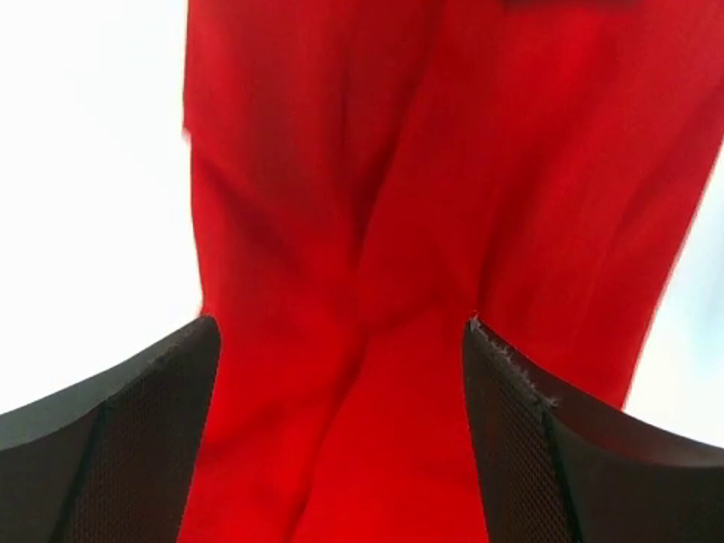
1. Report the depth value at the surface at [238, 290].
25.9 cm.
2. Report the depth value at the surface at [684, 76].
23.9 cm.
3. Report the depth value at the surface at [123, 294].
26.9 cm.
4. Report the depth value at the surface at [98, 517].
8.3 cm.
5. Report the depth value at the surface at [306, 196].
24.9 cm.
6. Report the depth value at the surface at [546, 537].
8.1 cm.
